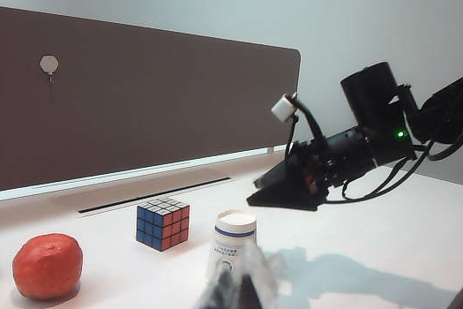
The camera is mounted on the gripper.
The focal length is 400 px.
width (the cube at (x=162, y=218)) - 8 centimeters.
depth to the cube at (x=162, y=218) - 59 centimeters.
